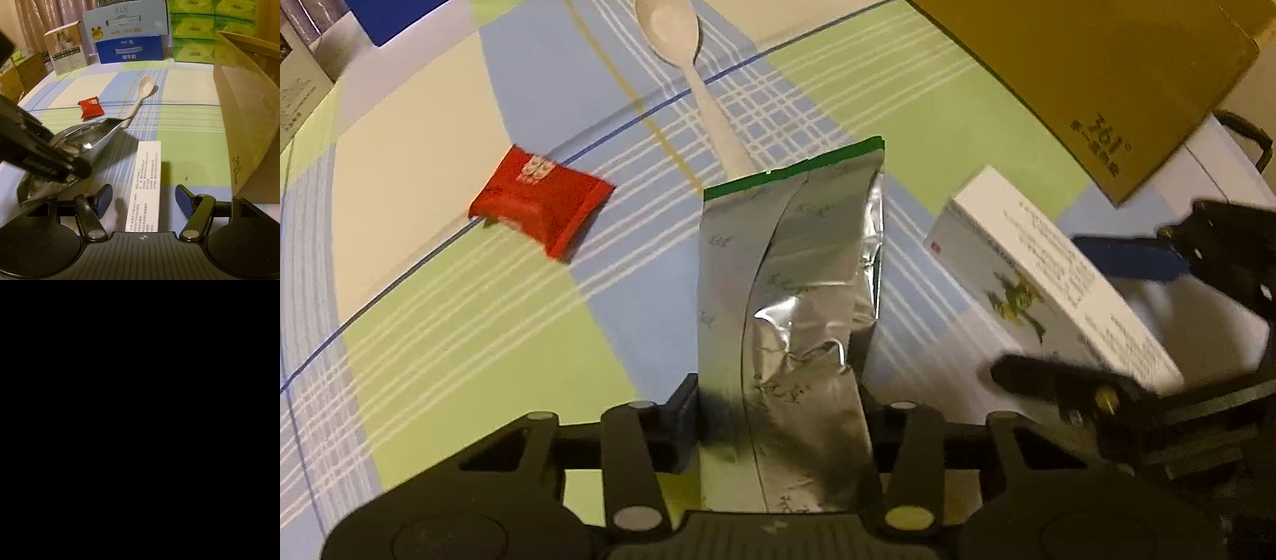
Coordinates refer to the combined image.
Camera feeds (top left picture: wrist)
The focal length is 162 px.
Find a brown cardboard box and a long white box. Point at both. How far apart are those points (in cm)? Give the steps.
Brown cardboard box: pixel (251, 133), depth ≈ 12.3 cm
Long white box: pixel (145, 182), depth ≈ 12.4 cm
Gap across the image ≈ 10.5 cm
Depth gap = 12.4 - 12.3 = 0.1 cm
Distance = √(gap across the image² + depth gap²) = √(10.5² + 0.1²) = 10.5 cm
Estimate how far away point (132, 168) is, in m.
0.209
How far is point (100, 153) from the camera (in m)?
0.233
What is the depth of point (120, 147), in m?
0.238
